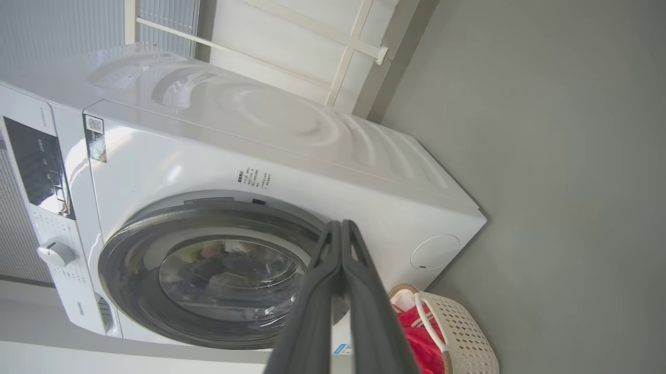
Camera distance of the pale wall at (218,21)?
Close to 921 millimetres.

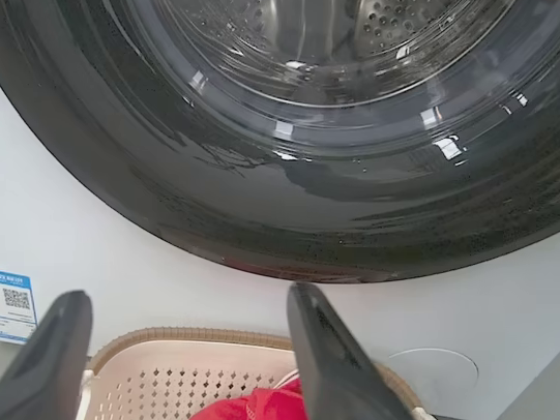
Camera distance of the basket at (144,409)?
Close to 457 millimetres.

